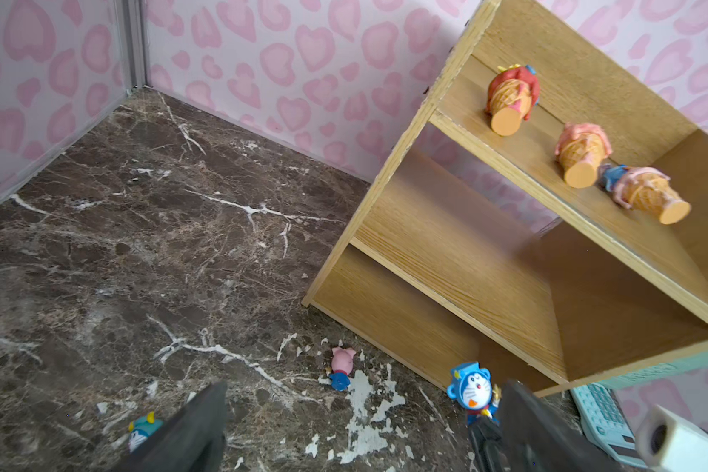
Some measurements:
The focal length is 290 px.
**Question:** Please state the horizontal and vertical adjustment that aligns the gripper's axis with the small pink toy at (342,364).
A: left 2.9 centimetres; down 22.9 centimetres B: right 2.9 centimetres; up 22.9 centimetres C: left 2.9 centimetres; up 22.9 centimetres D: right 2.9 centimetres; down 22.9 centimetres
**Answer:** A

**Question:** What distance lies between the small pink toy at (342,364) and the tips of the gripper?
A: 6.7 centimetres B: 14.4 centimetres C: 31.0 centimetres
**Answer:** C

